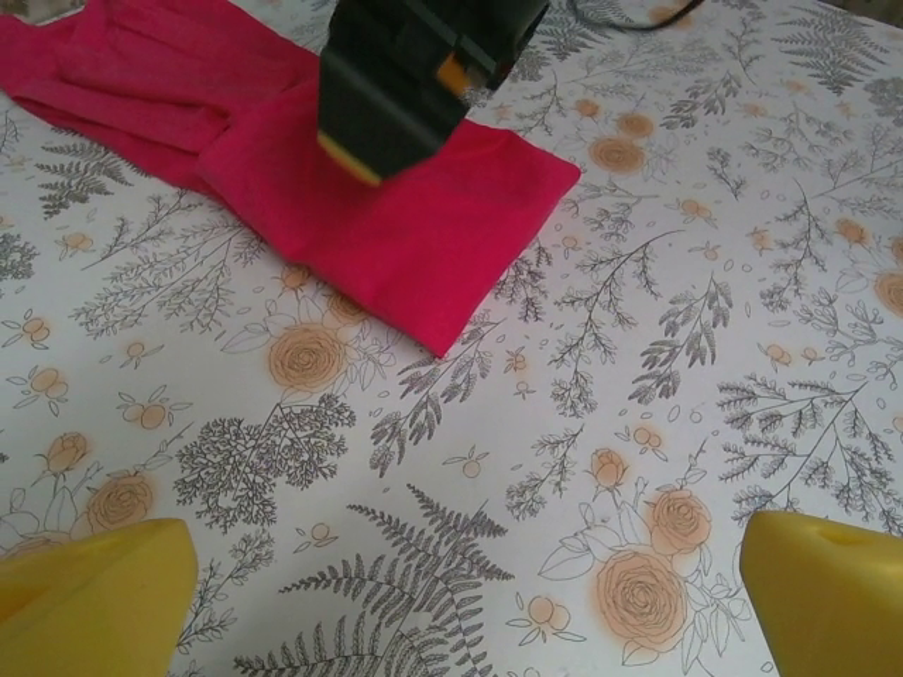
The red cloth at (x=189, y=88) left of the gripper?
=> Yes
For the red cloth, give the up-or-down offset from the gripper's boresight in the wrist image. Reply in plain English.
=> Around 64 mm up, I think.
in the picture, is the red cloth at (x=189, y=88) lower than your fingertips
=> No.
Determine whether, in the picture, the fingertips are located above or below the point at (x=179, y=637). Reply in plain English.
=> The fingertips appear above the point at (x=179, y=637) in the picture.
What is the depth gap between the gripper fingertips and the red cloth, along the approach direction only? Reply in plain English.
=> Around 331 mm to go.
